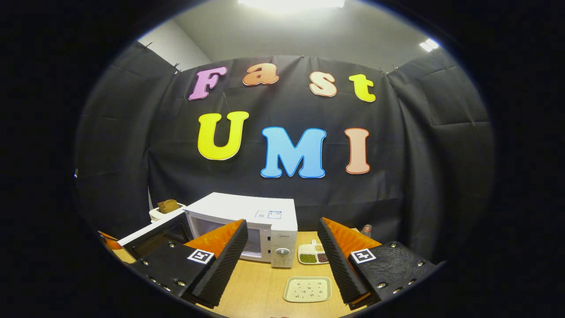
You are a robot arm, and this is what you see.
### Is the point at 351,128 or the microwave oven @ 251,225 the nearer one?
The microwave oven @ 251,225

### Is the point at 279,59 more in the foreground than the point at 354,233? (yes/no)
No

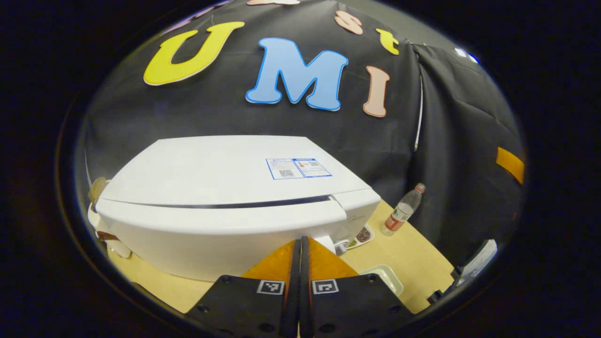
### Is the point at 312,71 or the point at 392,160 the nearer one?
The point at 312,71

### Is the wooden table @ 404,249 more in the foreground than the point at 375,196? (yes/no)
No

